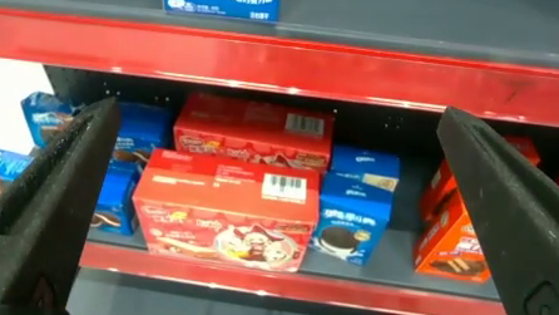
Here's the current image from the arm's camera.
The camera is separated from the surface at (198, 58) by 12.3 inches.
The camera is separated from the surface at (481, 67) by 12.1 inches.
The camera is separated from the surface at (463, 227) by 21.3 inches.
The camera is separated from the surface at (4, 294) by 2.5 inches.
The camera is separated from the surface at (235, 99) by 24.6 inches.
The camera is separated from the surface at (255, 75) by 12.4 inches.
